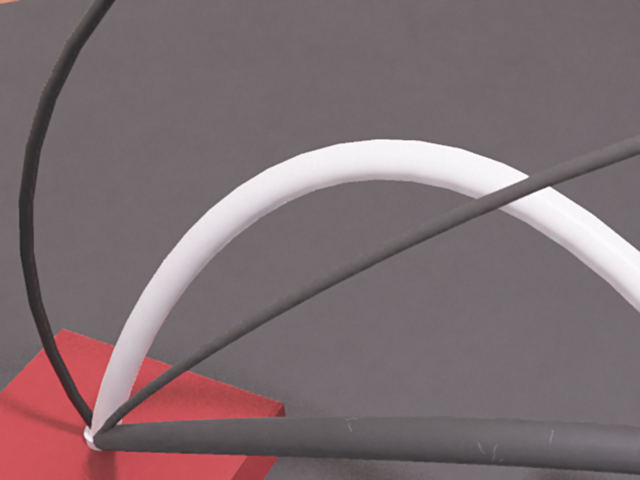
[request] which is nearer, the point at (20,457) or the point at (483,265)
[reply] point at (20,457)
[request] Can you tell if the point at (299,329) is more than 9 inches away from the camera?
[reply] yes
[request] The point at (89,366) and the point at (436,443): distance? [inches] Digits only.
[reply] 11.1
